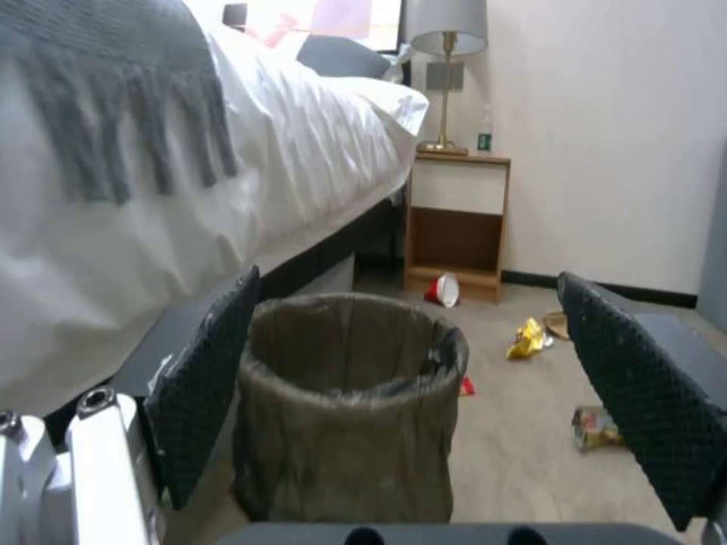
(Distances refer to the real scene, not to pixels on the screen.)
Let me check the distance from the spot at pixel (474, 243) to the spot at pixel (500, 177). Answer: 0.29 m.
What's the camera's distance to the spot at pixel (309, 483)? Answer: 0.29 m.
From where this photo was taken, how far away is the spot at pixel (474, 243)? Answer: 1.55 m.
